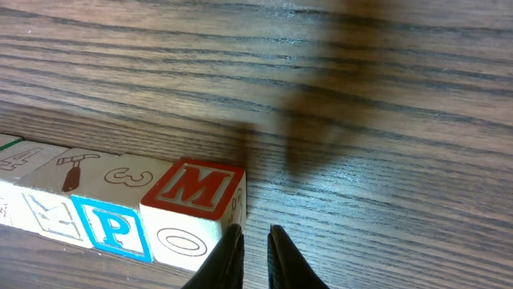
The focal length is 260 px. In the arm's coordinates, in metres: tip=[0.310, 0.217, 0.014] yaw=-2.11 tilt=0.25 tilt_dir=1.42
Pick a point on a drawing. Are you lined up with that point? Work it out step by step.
Drawing: at (116, 177)
Going straight down, the gripper lands at: (265, 200)
Error right in the picture ≈ -0.061 m
Error up in the picture ≈ 0.012 m
Picture right, in the arm's axes = (cos(yaw), sin(yaw)) = (cos(-2.11), sin(-2.11)) = (-0.513, -0.858)
Picture up, in the arm's axes = (-sin(yaw), cos(yaw)) = (0.858, -0.513)
Move = error right * picture right + error up * picture up = -0.061 * (-0.513, -0.858) + 0.012 * (0.858, -0.513) = (0.042, 0.046) m
Target = tip + move = (0.310, 0.217) + (0.042, 0.046) = (0.352, 0.263) m
Length of the move = sqrt(0.042^2 + 0.046^2) = 0.062 m
Lined up (within 0.02 m)? 0.062 >= 0.02, so no
